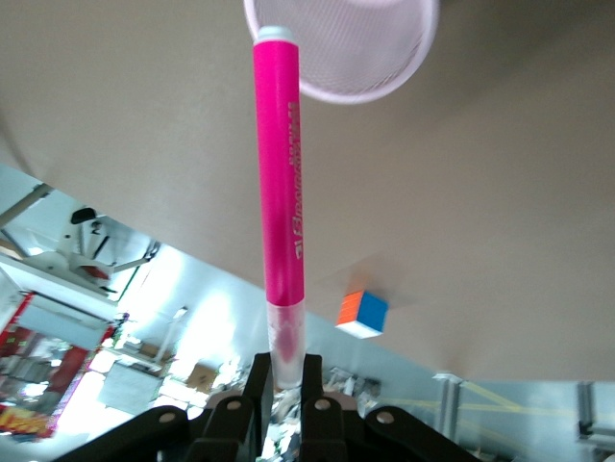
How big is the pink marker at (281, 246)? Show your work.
Actual span ≈ 12.1 cm
Edge pixels: (275, 26), (285, 387)
Apparent span = √((285 − 275)² + (387 − 26)²) = 361 px
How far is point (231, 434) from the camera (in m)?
0.098
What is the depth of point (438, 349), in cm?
81.1
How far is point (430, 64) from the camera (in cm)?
27.1
